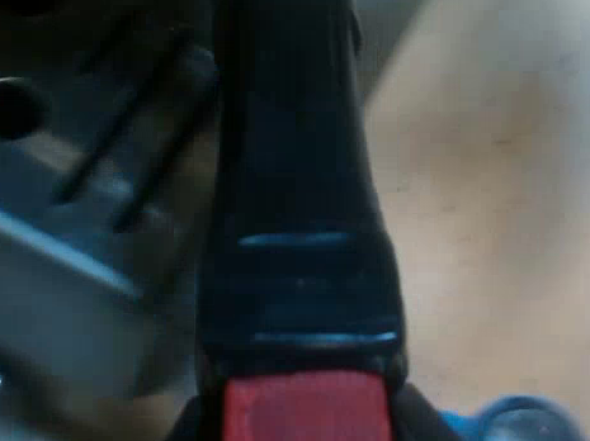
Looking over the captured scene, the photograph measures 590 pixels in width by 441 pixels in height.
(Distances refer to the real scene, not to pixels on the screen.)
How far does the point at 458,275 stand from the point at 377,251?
161 mm

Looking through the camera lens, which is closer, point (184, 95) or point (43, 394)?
point (43, 394)

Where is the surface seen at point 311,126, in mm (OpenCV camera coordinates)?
(2, -14, 115)

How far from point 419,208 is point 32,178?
0.443 ft

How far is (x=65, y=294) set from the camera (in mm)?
175

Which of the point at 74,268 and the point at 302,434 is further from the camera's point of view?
the point at 74,268

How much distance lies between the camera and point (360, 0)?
24.0 centimetres

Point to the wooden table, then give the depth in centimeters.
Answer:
(522,203), 27.7 centimeters

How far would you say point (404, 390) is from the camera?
0.366 feet

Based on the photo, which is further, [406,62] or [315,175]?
[406,62]

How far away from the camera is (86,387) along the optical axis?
0.170 meters

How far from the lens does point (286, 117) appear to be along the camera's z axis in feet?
0.382

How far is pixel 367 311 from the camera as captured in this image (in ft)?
0.319

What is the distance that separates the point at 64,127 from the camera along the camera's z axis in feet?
0.640

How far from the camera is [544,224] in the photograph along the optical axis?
273 millimetres

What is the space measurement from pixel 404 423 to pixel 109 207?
4.25 inches

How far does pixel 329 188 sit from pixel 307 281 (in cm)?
1.5

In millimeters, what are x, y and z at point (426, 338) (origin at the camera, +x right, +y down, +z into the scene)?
(42, 38, 244)
